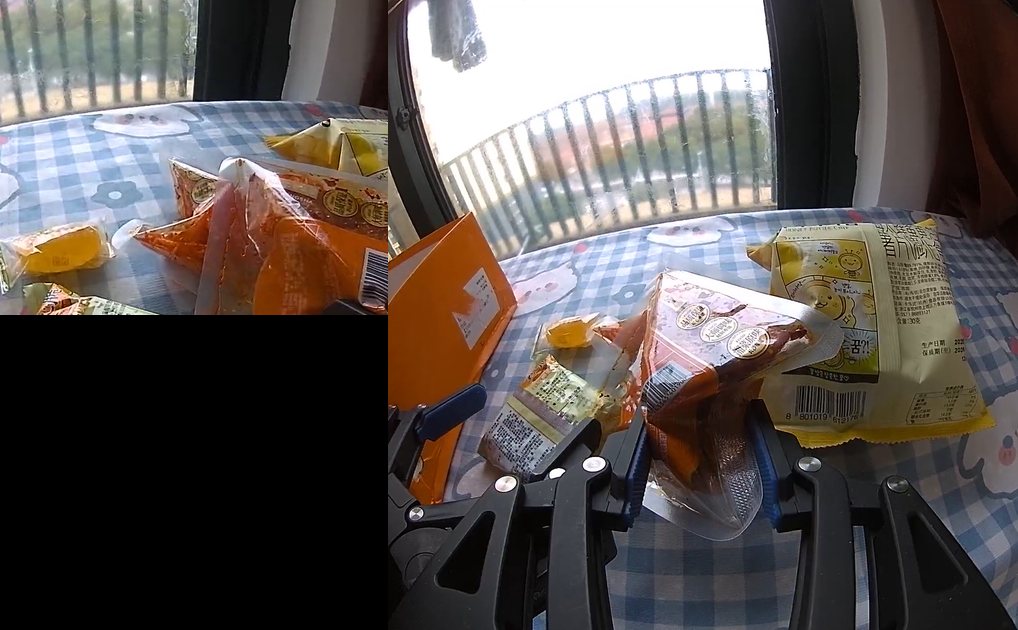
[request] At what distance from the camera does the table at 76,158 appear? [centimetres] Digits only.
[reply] 25.8
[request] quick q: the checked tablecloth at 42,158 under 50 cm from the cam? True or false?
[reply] true
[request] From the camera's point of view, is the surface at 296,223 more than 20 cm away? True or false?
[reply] false
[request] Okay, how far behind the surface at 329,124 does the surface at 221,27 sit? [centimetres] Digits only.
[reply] 31.3
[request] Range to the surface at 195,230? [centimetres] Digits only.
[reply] 16.3
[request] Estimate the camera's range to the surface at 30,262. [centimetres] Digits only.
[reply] 15.3
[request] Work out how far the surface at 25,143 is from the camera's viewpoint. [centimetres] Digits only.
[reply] 27.0
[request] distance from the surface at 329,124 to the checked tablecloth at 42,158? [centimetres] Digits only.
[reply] 20.7
